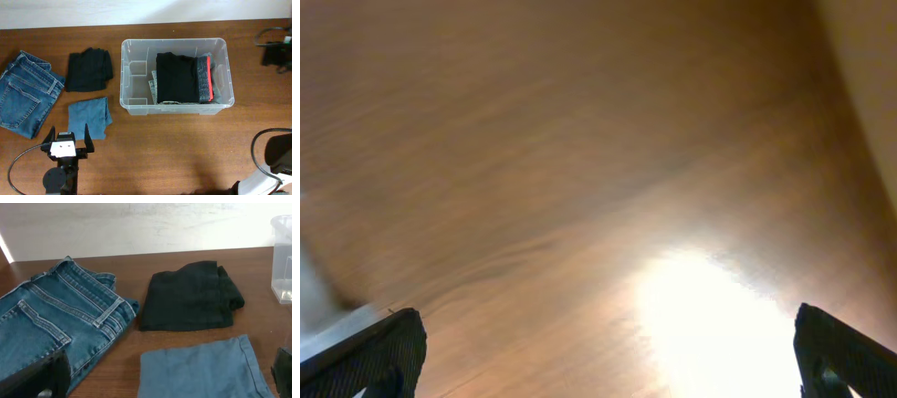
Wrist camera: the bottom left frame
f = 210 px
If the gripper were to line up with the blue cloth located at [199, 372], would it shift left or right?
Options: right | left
right
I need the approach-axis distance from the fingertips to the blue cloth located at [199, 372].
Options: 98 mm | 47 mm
98 mm
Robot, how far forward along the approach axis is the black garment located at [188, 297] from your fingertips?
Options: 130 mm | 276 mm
276 mm
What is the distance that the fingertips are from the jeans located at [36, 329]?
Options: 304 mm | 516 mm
304 mm
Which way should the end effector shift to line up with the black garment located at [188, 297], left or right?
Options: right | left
right
